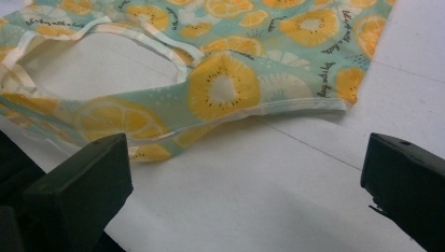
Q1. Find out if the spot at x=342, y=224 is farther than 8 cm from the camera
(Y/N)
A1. Y

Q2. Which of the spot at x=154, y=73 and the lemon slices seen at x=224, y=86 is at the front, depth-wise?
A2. The closer one is the lemon slices seen at x=224, y=86.

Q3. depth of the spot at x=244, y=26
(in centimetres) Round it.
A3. Around 22 cm.

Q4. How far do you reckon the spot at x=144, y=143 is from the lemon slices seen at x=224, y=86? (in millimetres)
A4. Best guess: 57 mm.

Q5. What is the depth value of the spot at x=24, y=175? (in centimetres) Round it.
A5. Roughly 17 cm from the viewpoint.

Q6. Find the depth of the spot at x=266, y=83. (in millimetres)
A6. The spot at x=266, y=83 sits about 144 mm away.

